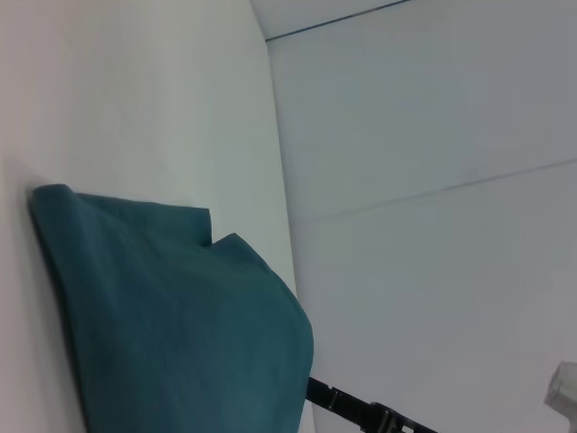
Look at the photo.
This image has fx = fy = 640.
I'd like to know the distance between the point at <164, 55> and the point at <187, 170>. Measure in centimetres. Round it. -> roughly 10 cm
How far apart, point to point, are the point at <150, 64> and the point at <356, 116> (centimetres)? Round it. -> roughly 57 cm
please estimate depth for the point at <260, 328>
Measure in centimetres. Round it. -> roughly 44 cm
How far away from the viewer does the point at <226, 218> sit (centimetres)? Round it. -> roughly 63 cm
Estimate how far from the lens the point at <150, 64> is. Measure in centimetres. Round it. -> roughly 50 cm
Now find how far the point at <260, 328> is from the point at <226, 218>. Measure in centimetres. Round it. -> roughly 21 cm
